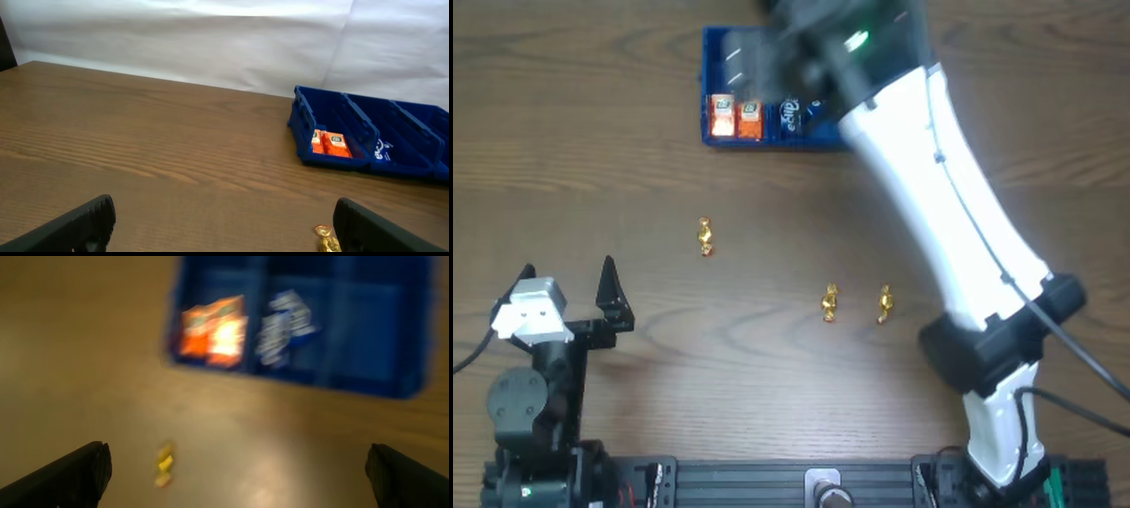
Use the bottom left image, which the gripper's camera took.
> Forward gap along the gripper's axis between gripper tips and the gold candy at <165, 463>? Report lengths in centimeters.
The gold candy at <165, 463> is 19.3cm ahead.
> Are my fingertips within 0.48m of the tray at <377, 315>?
Yes.
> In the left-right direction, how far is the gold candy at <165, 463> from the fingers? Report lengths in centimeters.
For the gold candy at <165, 463>: 11.0cm to the left.
